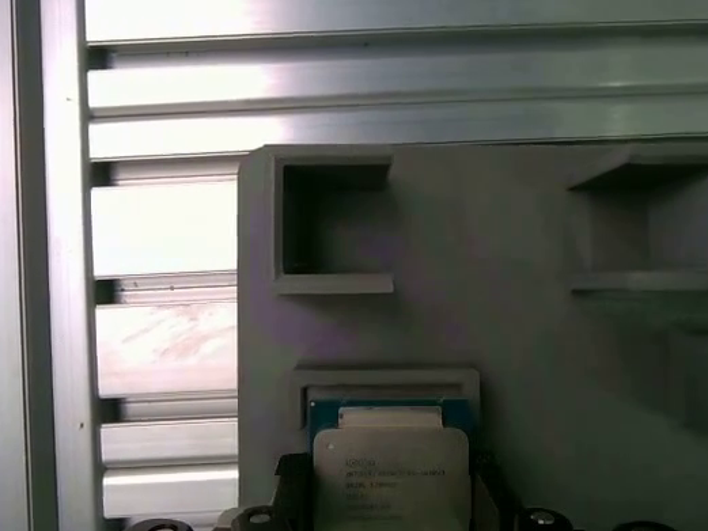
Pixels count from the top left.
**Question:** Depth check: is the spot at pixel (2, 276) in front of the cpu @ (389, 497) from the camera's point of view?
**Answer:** no

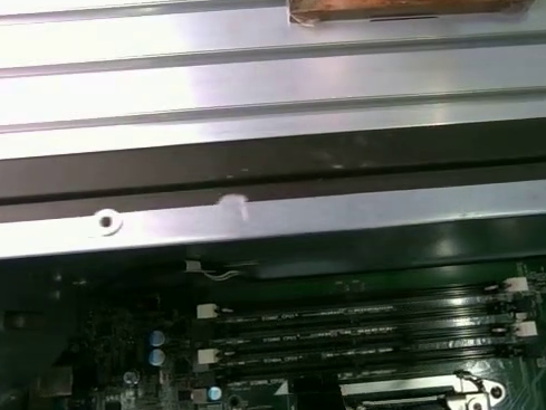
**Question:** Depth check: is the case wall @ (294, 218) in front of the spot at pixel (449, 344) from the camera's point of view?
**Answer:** yes

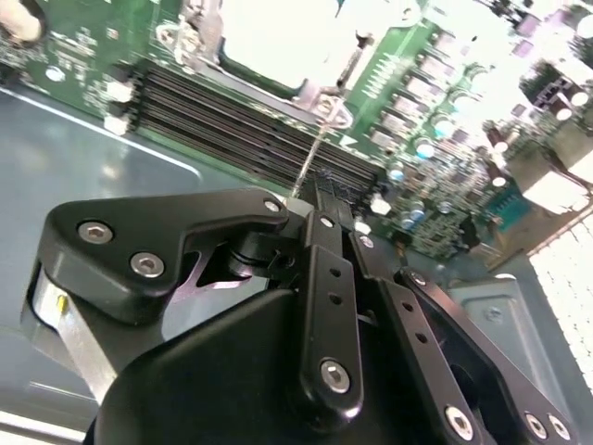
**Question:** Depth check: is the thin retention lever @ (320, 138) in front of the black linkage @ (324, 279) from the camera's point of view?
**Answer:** no

